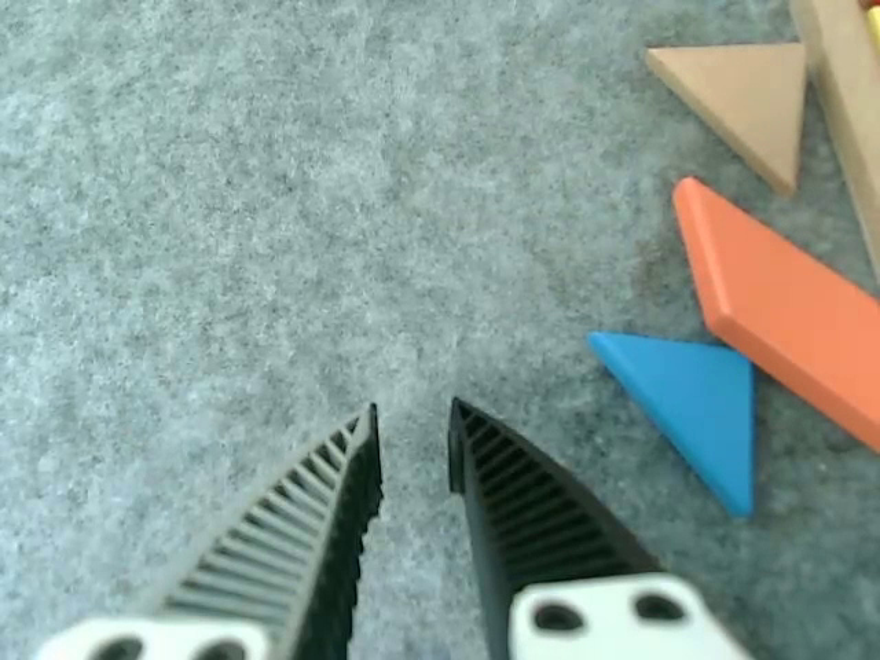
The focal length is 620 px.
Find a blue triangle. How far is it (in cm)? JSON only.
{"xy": [688, 404], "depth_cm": 12.4}
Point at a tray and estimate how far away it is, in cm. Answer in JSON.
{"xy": [846, 83], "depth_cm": 13.1}
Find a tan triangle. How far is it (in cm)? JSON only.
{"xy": [743, 90], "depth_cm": 13.5}
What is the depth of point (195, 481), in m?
0.144
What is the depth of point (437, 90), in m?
0.153
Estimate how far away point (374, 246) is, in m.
0.148
